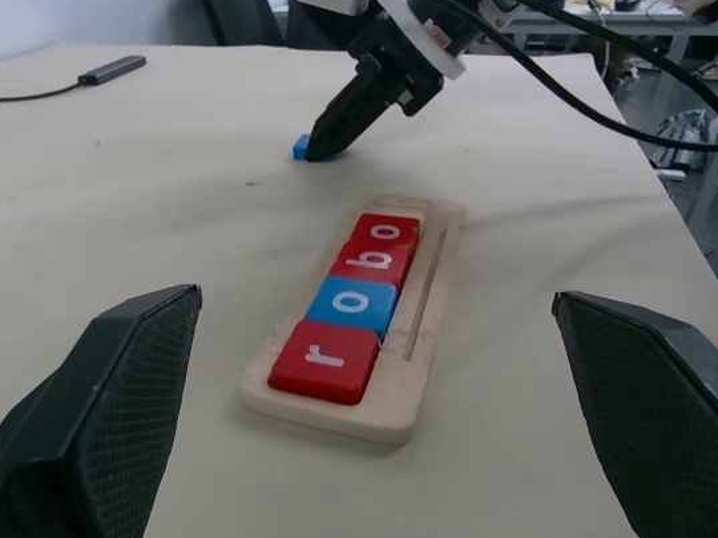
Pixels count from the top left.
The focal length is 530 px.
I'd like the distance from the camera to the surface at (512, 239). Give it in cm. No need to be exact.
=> About 31 centimeters from the camera.
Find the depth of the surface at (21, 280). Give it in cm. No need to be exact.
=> The depth is 27 centimeters.
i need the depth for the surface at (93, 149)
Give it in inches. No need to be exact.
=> It's roughly 17 inches from the lens.
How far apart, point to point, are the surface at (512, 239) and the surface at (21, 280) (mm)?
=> ~272 millimeters
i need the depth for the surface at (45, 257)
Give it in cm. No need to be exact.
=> 29 centimeters from the camera.
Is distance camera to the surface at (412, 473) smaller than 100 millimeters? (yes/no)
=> No
